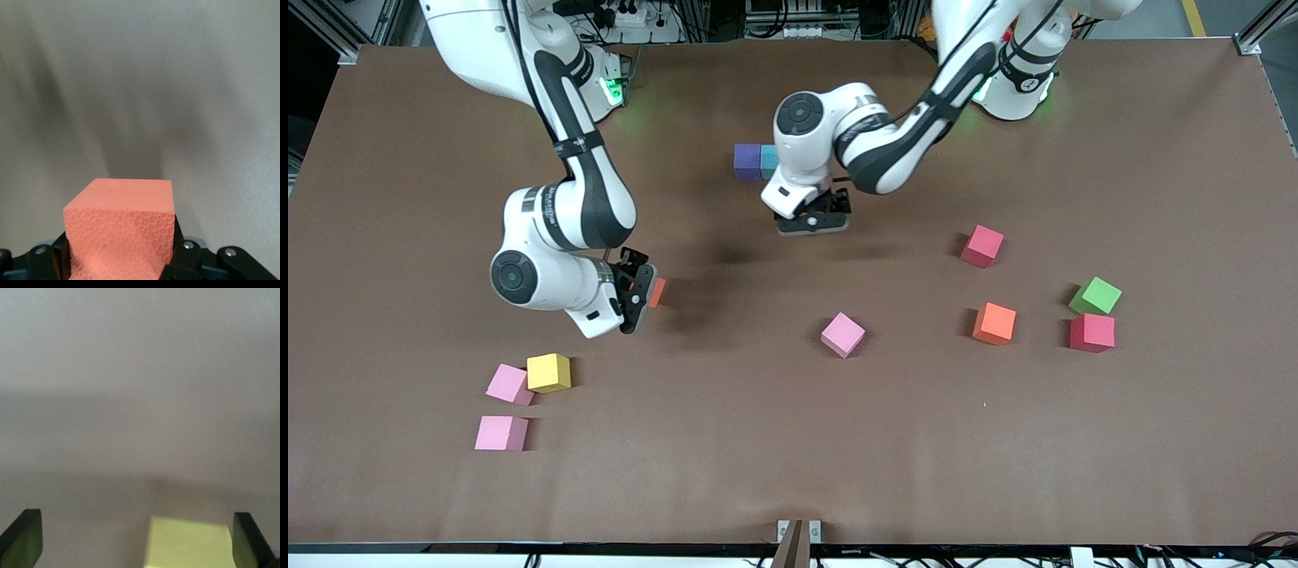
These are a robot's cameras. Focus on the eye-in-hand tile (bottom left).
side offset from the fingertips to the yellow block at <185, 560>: right 27 mm
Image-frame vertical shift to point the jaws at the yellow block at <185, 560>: down
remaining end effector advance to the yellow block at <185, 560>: 37 mm
